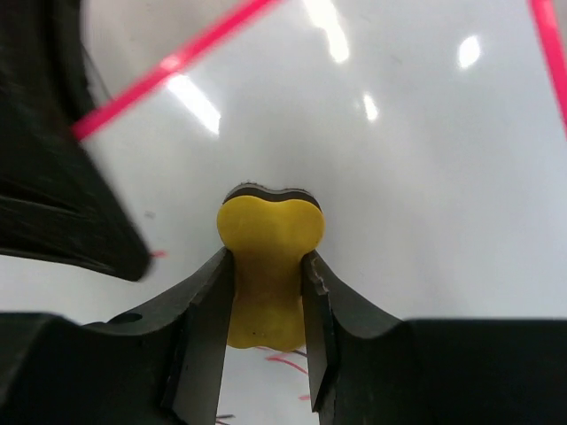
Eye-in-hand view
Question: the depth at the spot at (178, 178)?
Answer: 13.9 cm.

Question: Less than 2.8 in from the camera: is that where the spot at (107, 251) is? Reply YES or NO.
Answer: NO.

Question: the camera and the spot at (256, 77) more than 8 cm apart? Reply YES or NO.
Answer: YES.

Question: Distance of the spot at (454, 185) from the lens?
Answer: 14.1 cm.

